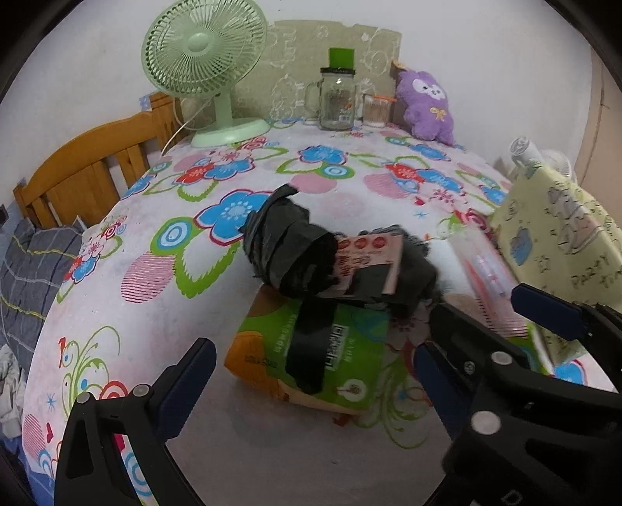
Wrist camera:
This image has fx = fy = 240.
Q1. Estimate the distance from the camera to the spot at (348, 450).
A1. approx. 91 millimetres

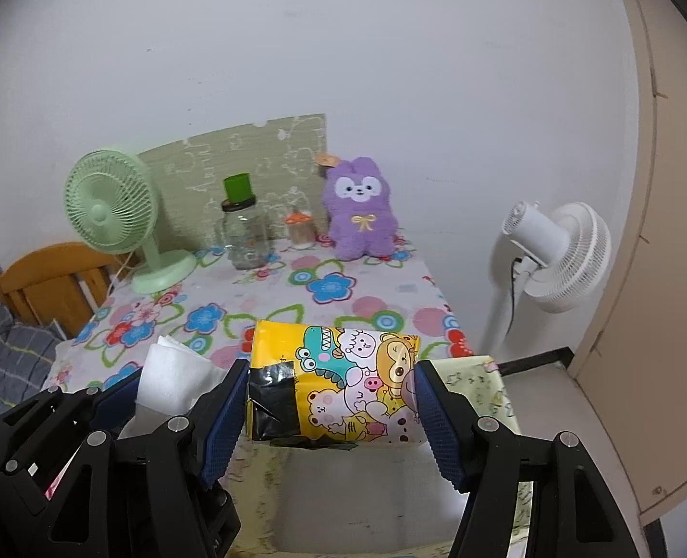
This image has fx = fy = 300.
Q2. Estimate the distance from the camera to the spot at (345, 235).
A2. approx. 557 millimetres

